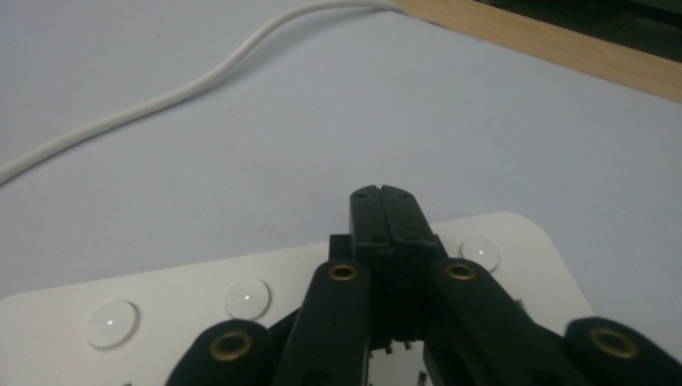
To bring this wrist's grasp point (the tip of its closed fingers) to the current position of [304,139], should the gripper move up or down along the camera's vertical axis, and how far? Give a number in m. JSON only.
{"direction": "up", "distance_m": 0.037}

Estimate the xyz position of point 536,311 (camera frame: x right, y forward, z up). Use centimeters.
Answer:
(6.8, 12.0, -4.1)

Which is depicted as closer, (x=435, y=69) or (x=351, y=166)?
(x=351, y=166)

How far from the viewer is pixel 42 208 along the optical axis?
16.7 cm

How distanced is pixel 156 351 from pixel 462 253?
4.27 inches

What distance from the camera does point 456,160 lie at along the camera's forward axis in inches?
7.75

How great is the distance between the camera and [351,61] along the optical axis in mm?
245

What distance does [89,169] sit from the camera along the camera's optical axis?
0.18 m

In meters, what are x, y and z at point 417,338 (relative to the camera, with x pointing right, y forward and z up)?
(0.017, 0.079, -0.033)

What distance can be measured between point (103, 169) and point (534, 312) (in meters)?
0.21

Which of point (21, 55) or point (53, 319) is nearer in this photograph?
point (53, 319)

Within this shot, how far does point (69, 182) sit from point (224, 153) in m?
0.08

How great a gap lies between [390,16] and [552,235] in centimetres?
20.5

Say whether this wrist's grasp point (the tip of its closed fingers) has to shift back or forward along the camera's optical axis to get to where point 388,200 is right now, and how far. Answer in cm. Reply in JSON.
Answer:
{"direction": "back", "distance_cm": 1.8}

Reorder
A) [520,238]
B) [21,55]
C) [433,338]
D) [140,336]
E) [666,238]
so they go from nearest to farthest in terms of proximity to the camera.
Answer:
[433,338] < [140,336] < [520,238] < [666,238] < [21,55]

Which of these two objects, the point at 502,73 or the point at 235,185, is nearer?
the point at 235,185

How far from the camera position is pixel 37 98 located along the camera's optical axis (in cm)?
21.0

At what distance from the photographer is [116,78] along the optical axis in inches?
8.81

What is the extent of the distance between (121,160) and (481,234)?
0.599ft

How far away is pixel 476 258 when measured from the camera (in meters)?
0.13

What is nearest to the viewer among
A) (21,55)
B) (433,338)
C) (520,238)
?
(433,338)

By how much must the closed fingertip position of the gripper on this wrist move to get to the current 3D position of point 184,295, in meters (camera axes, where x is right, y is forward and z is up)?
(-0.062, 0.005, -0.028)

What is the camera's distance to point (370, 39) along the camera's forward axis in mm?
261

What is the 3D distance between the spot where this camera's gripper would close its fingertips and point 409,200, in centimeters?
2.1

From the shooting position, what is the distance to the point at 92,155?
0.614 feet

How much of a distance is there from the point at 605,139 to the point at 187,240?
24.5 centimetres

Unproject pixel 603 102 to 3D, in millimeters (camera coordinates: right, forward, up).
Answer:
(175, 231, 60)
